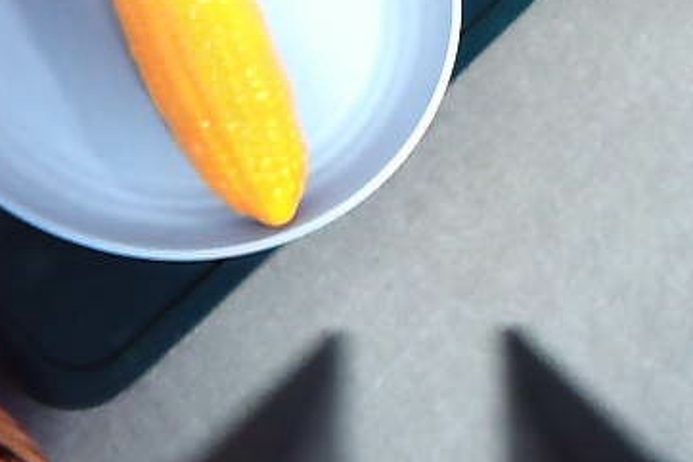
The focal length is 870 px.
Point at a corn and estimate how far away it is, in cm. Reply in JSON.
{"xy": [200, 37], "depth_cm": 28.8}
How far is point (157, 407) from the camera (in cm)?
30.6
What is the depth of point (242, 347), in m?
0.316
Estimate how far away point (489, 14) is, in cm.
36.5
